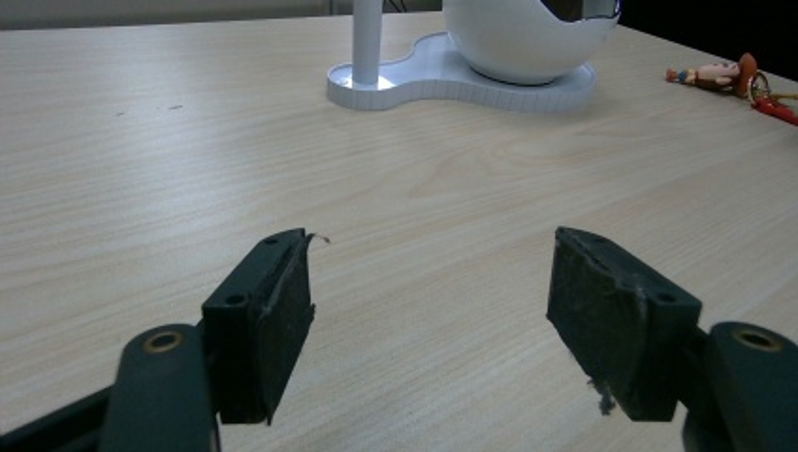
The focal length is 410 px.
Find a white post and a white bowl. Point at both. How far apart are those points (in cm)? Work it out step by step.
White post: at (369, 19), depth ≈ 27.9 cm
White bowl: at (522, 46), depth ≈ 29.0 cm
Offset in the image plane ≈ 10.9 cm
Depth offset = 29.0 − 27.9 = 1.1 cm
Distance = √(offset in the image plane² + depth offset²) = √(10.9² + 1.1²) = 11.0 cm
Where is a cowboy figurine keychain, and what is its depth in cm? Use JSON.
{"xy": [738, 78], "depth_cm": 38.9}
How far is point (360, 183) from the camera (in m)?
0.227
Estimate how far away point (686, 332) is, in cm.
6.7
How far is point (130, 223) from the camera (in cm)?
18.5
